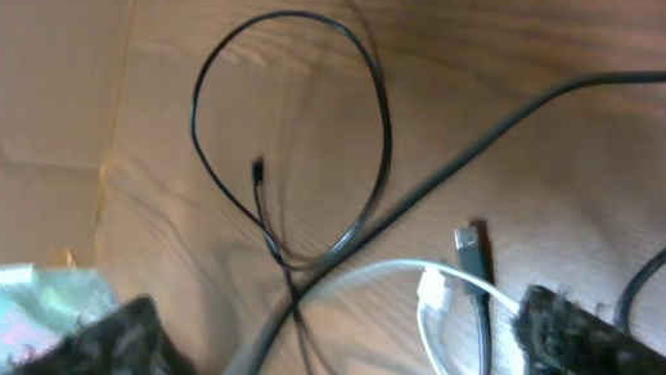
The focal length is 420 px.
Of the surface at x=423, y=215 and the surface at x=202, y=305, which has the smaller depth?
(A) the surface at x=423, y=215 (B) the surface at x=202, y=305
(A) the surface at x=423, y=215
Tell me how far it is between the surface at x=76, y=230 and the surface at x=202, y=305.
(A) 36 cm (B) 50 cm (C) 71 cm (D) 100 cm
(B) 50 cm
Between the surface at x=76, y=230 and the surface at x=244, y=356, which is nearer the lens?
(A) the surface at x=76, y=230 (B) the surface at x=244, y=356
(B) the surface at x=244, y=356
